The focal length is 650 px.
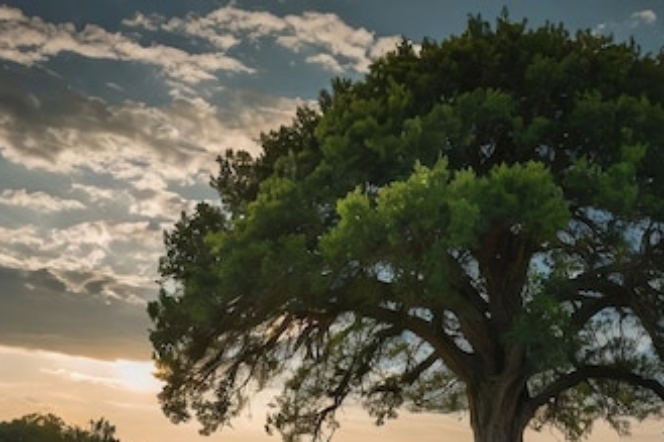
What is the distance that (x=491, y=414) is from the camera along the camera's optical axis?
64.0 ft

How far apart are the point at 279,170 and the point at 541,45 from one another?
922 centimetres

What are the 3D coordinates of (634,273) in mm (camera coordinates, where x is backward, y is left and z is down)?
(-17637, -8684, 1457)

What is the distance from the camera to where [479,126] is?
1965 centimetres

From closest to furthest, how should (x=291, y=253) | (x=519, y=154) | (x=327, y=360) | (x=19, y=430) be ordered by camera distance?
(x=291, y=253) < (x=519, y=154) < (x=327, y=360) < (x=19, y=430)

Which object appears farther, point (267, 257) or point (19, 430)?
point (19, 430)

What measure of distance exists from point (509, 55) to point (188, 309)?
1234cm

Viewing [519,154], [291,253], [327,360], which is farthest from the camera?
[327,360]

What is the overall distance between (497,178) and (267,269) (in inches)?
240

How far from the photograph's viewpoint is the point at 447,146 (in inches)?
733

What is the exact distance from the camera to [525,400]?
20.2 m

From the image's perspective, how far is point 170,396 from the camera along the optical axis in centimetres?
2101

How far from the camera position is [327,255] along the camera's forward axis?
1492cm

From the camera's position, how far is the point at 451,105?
1883cm

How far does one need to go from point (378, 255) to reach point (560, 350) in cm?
487

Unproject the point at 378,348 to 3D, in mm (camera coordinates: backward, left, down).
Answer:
(-23501, -1724, 4645)

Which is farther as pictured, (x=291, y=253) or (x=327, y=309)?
(x=327, y=309)

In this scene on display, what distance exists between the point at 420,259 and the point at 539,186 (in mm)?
3291

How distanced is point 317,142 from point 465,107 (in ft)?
17.3

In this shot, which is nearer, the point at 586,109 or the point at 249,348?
the point at 586,109

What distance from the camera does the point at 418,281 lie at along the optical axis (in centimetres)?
1591

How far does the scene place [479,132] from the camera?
20.0 m

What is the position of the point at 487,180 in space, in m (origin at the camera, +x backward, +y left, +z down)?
(-15.13, -3.67, -0.95)
